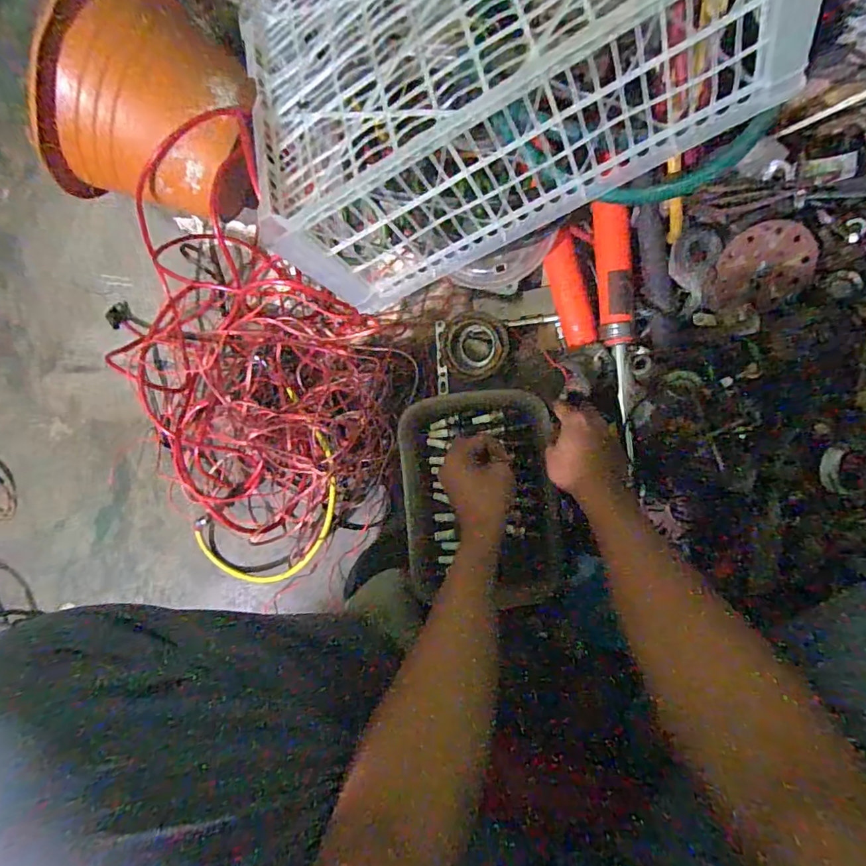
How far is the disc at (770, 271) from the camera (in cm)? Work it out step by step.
Opposite edges: (708, 299), (817, 241)
True size ≈ 12.4 cm
Size in the image = sqrt((817 - 708)^2 + (299 - 241)^2) = 123 px
Focal length ≈ 500 px
Distance from the camera = focal length * true size / size in the image = 500 * 12.4 / 123 = 50.4 cm
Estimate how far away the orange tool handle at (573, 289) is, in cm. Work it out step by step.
Opposite edges: (559, 230), (589, 345)
True size ≈ 13.9 cm
Size in the image = sqrt((589 - 559)^2 + (345 - 230)^2) = 119 px
Distance from the camera = focal length * true size / size in the image = 500 * 13.9 / 119 = 58.4 cm
